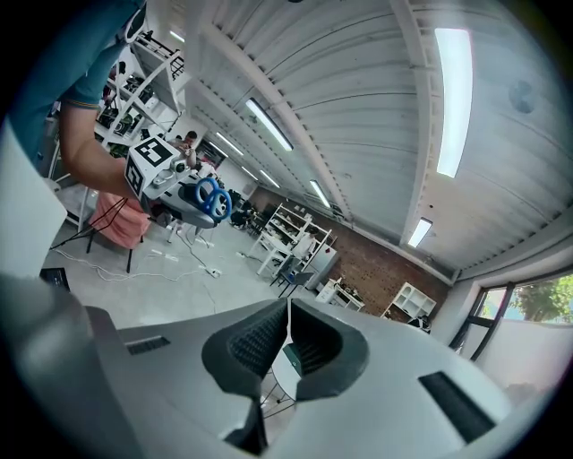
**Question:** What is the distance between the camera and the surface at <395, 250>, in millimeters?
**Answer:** 3610

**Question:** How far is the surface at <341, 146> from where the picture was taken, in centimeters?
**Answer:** 220.0

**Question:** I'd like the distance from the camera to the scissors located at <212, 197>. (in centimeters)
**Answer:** 20.1

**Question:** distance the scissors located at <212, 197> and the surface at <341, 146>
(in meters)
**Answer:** 2.717

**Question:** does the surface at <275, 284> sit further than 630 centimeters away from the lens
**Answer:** no

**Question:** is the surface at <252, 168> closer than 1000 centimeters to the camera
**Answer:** yes

